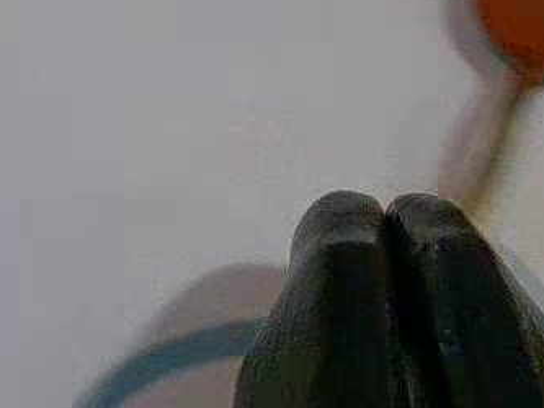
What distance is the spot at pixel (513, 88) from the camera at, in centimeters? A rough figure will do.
Approx. 13 centimeters.
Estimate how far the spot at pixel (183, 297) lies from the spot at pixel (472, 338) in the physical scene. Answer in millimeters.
Approx. 60 millimeters.
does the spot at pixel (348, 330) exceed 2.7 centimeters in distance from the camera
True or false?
True.
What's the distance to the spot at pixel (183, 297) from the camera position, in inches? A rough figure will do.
Approx. 4 inches.
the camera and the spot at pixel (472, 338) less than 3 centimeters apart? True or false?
False.
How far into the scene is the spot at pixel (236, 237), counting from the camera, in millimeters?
Approx. 116 millimeters.
